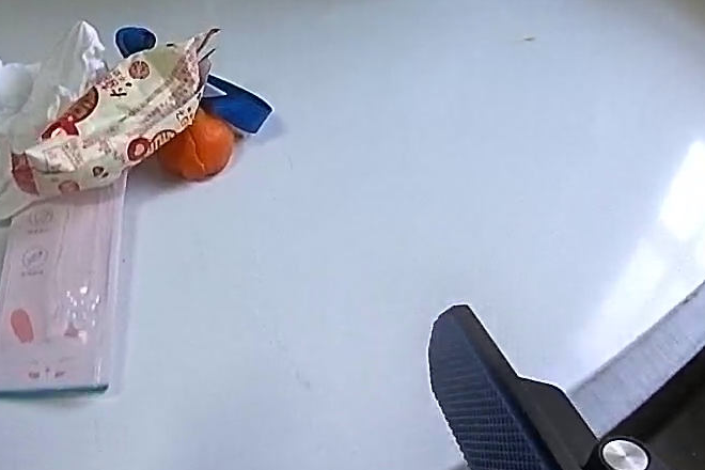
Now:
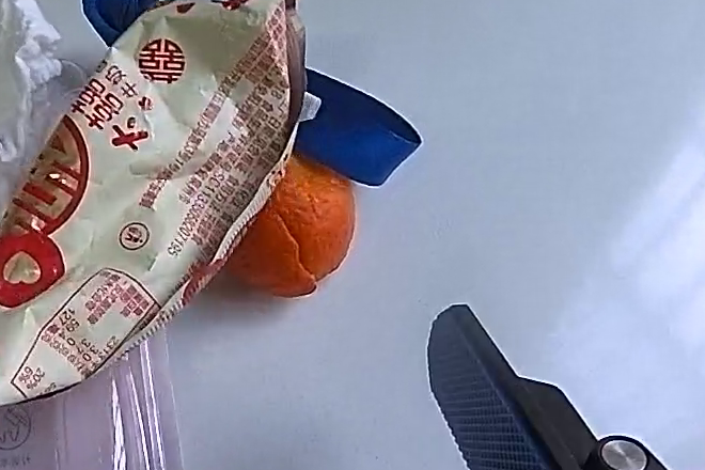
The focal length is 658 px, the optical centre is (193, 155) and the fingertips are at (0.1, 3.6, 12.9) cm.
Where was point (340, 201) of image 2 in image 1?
[221, 130]
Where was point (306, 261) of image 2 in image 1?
[201, 156]
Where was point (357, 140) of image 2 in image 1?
[240, 106]
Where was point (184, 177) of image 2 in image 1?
[141, 115]
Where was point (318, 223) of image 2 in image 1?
[208, 137]
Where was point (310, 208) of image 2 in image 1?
[204, 129]
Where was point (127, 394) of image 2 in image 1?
[104, 215]
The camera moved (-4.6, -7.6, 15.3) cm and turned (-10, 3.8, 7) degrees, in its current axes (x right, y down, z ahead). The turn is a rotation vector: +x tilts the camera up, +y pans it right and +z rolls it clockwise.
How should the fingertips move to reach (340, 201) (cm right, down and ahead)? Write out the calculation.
Same point in image 1: (221, 130)
Lens distortion: small
Without the rotation = (221, 130) rotated by (10, -3.8, -7) degrees = (167, 13)
Shift in y = 13 − 201 = -188 px
Pixels from centre = 13 − 155 = -142 px
Depth = (focal length × move down − pixels from centre × move ahead) / shift = (658 × (-7.6) − (-142) × 15.3) / (-188) = (-5000.8 − (-2172.6)) / (-188) = -2828.2 / (-188) = 15.0 cm
Right of the camera = (x − centre x) × depth / focal length = (340 − 193) × 15.0 / 658 = 3.4 cm
Down from the camera = (y − centre y) × depth / focal length = (201 − 155) × 15.0 / 658 = 1.0 cm
From the fingertips = (right, down, depth) − fingertips = (3.4, 1.0, 15.0) − (0.1, 3.6, 12.9) = (3.3, -2.6, 2.1) cm
Between the fingers? no
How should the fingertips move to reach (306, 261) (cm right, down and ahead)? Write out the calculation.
Same point in image 1: (201, 156)
Lens distortion: small
Without the rotation = (201, 156) rotated by (10, -3.8, -7) degrees = (150, 42)
Shift in y = 42 − 261 = -219 px
Pixels from centre = 42 − 155 = -113 px
Depth = (focal length × move down − pixels from centre × move ahead) / shift = (658 × (-7.6) − (-113) × 15.3) / (-219) = (-5000.8 − (-1728.9)) / (-219) = -3271.9 / (-219) = 14.9 cm
Right of the camera = (x − centre x) × depth / focal length = (306 − 193) × 14.9 / 658 = 2.6 cm
Down from the camera = (y − centre y) × depth / focal length = (261 − 155) × 14.9 / 658 = 2.4 cm
From the fingertips = (right, down, depth) − fingertips = (2.6, 2.4, 14.9) − (0.1, 3.6, 12.9) = (2.5, -1.2, 2.0) cm
Between the fingers? no
